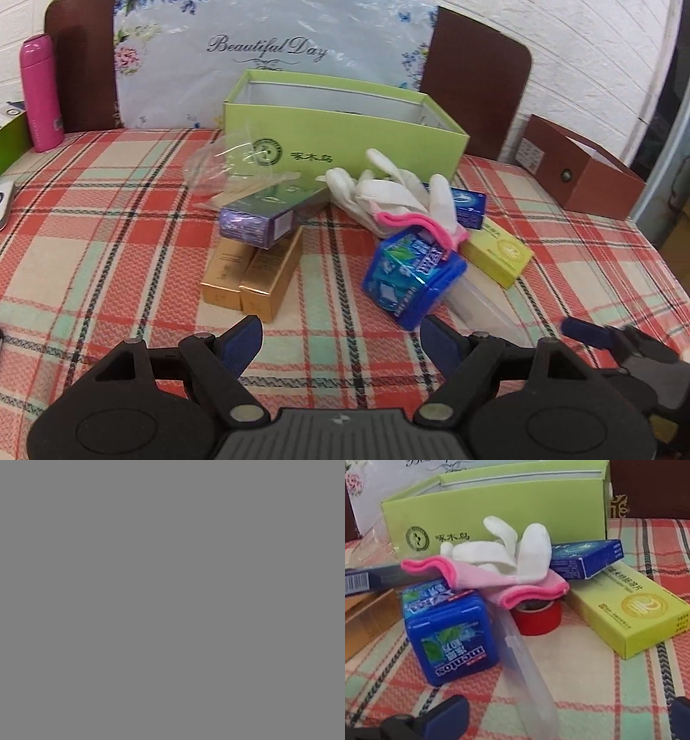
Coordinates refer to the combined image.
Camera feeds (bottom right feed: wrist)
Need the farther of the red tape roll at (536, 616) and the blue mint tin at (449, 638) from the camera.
The red tape roll
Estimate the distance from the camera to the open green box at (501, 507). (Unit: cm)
34.1 cm
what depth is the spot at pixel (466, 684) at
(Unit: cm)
21.6 cm
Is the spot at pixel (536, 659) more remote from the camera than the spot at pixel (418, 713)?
Yes
